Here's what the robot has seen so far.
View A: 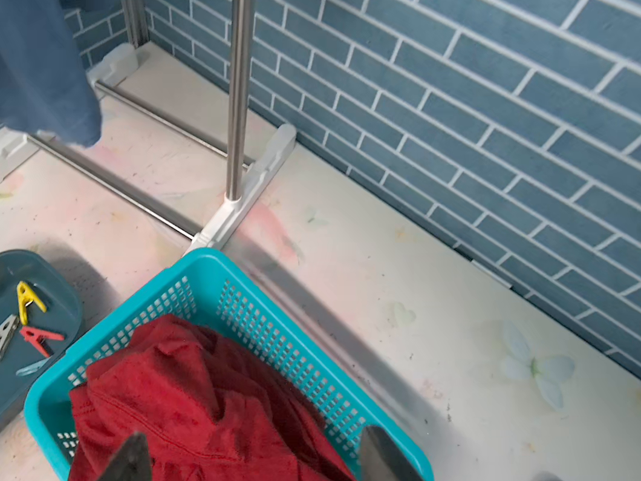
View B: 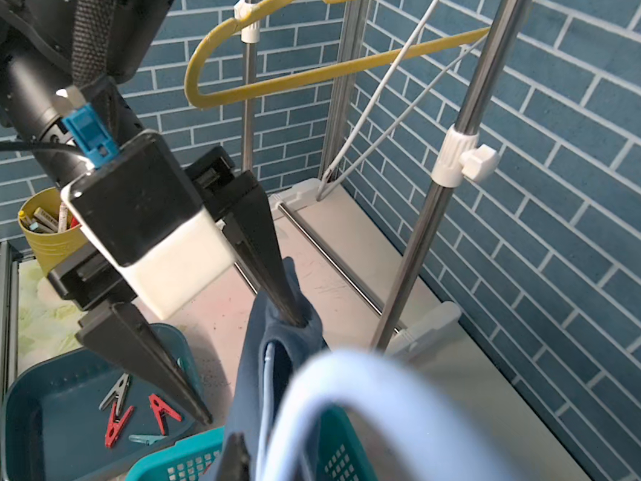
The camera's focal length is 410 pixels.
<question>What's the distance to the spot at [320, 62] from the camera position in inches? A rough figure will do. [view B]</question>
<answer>32 inches.</answer>
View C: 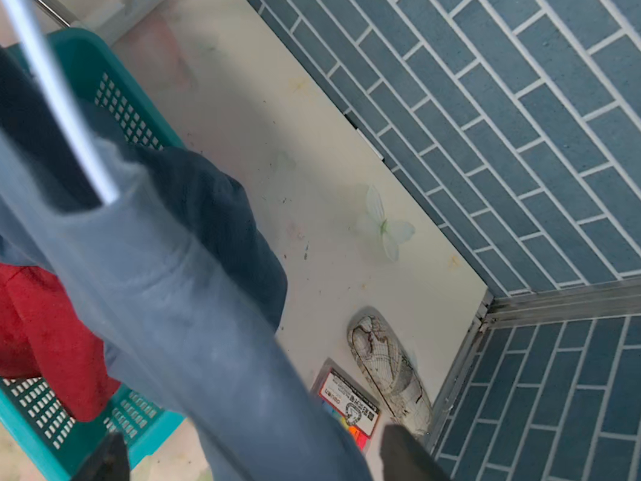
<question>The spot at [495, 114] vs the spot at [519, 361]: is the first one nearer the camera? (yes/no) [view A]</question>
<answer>Yes.</answer>
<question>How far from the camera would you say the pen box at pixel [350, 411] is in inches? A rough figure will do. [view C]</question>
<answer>23 inches.</answer>
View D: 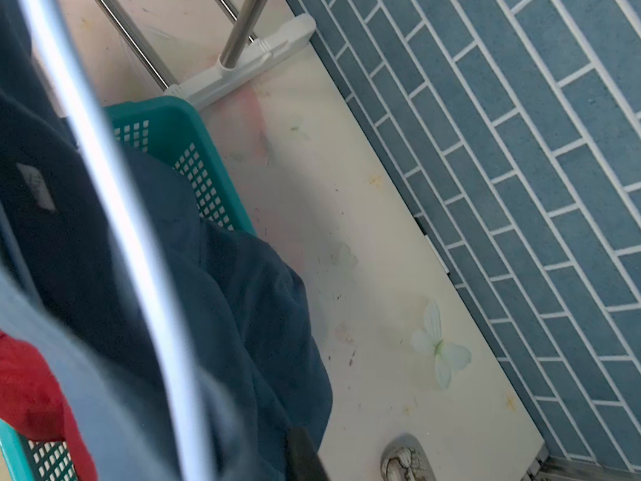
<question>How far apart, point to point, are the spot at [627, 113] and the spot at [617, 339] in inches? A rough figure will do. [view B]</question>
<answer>10 inches.</answer>
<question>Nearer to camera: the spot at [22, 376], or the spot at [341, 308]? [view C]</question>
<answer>The spot at [22, 376].</answer>
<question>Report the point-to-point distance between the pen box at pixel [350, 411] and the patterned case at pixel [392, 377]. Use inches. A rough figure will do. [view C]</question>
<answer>3 inches.</answer>
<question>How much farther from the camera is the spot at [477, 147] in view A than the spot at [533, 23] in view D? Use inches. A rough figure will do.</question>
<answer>5 inches.</answer>
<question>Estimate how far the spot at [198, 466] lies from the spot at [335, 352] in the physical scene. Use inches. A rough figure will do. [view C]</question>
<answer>9 inches.</answer>
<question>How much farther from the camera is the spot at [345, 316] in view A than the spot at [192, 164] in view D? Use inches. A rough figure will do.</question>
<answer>8 inches.</answer>
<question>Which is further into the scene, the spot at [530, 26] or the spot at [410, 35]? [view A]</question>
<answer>The spot at [410, 35].</answer>
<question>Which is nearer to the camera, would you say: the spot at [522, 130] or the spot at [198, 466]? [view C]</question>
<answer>The spot at [198, 466].</answer>
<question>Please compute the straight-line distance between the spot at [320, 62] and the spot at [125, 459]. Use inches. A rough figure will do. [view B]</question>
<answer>28 inches.</answer>
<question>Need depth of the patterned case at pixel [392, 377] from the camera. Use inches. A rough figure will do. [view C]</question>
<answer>24 inches.</answer>
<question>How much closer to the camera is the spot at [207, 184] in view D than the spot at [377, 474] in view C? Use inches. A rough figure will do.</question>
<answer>6 inches.</answer>
